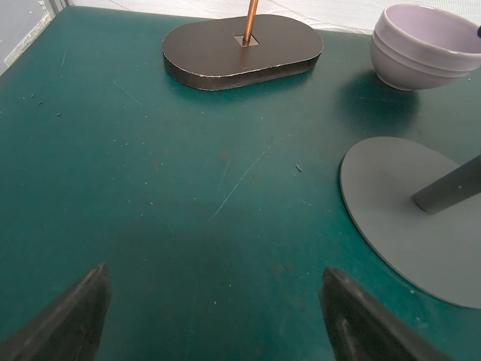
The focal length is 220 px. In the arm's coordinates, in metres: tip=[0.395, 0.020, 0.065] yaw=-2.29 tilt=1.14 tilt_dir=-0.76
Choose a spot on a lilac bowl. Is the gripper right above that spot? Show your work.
Lilac bowl: pixel (428, 48)
Going straight down, the gripper lands at: (209, 301)
Error right in the image ≈ 0.213 m
Error up in the image ≈ 0.193 m
Image right, in the arm's axes = (cos(yaw), sin(yaw)) = (cos(-2.29), sin(-2.29)) = (-0.659, -0.752)
Image up, in the arm's axes = (-sin(yaw), cos(yaw)) = (0.752, -0.659)
Move = error right × image right + error up × image up = 0.213 × (-0.659, -0.752) + 0.193 × (0.752, -0.659) = (0.005, -0.287) m
New position = tip + move = (0.395, 0.020) + (0.005, -0.287) = (0.400, -0.267) m
Distance to move = √(0.005² + (-0.287)²) = 0.287 m
Lined up (within 0.02 m)? 0.287 ≥ 0.02, so no
